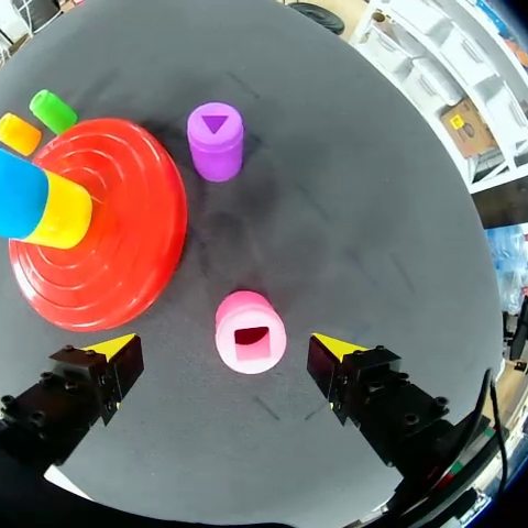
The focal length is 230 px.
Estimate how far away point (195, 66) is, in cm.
16.8
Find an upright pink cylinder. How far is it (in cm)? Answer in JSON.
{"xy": [249, 331], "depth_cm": 11.0}
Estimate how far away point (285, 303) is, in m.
0.161
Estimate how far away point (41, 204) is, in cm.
8.9
